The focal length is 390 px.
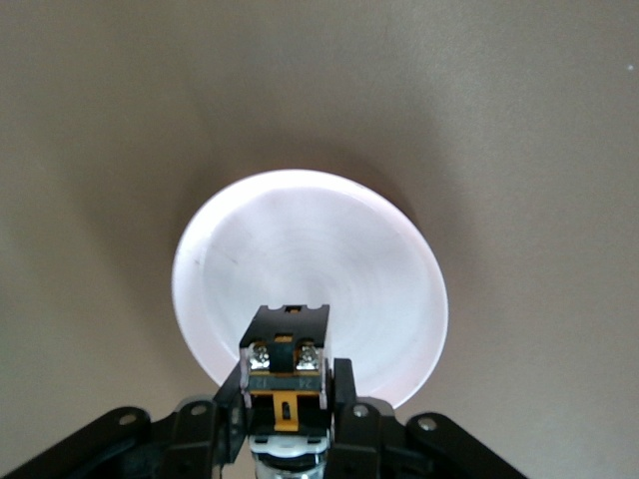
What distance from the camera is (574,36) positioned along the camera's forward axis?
0.640 feet

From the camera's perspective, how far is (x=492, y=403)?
10.51 inches

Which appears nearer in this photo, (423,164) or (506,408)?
(423,164)

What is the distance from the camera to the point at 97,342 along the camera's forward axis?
32.7 centimetres

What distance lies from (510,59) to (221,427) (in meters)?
0.22

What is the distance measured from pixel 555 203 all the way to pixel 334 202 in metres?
0.13

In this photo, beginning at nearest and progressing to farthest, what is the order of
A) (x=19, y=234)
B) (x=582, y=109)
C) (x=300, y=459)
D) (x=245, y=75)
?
(x=300, y=459) → (x=582, y=109) → (x=245, y=75) → (x=19, y=234)

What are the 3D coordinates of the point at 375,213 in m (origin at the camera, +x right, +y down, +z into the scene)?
(0.032, -0.017, 0.233)

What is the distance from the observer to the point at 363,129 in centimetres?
23.0

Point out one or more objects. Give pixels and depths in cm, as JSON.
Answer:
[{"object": "pink plate", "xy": [311, 284], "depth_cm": 26.4}, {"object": "orange switch", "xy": [287, 372], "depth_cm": 13.0}]

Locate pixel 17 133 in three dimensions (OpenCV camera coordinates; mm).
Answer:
(-223, -79, 281)

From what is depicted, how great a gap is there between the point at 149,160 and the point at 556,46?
0.25 meters

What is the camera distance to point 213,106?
24.5cm

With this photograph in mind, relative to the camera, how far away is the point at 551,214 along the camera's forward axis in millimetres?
222

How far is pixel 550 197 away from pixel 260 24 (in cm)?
19.6

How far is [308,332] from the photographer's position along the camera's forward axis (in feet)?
0.44

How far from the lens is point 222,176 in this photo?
257 mm

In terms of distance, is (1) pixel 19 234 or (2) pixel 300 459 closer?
(2) pixel 300 459
